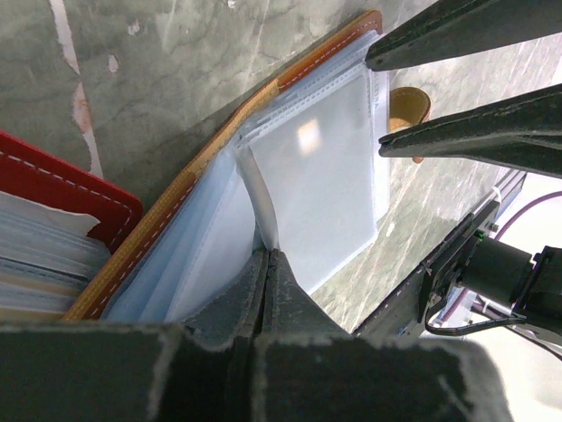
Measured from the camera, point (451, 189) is 32.8 centimeters away.
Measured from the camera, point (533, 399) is 93.2 centimeters away.
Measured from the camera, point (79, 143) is 8.7 centimeters away.
